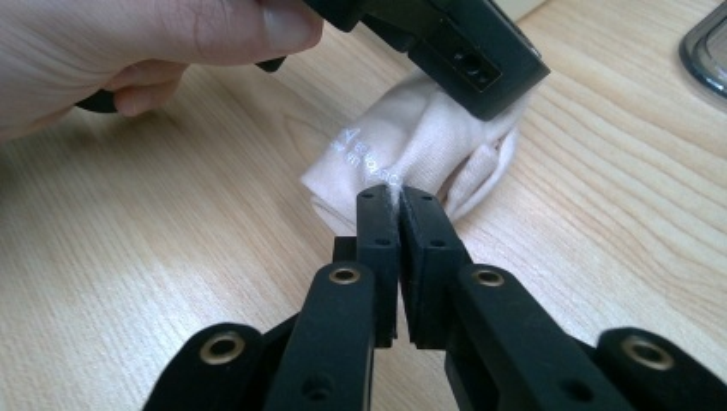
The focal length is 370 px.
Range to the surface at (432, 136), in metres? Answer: 0.094 m.
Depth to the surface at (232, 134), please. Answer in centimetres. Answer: 15.6 cm.
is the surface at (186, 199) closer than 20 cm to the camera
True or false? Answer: True.
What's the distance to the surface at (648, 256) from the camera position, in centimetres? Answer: 12.6 cm.
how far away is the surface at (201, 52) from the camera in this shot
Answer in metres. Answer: 0.095 m.
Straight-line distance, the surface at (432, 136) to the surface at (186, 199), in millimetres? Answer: 98 mm.
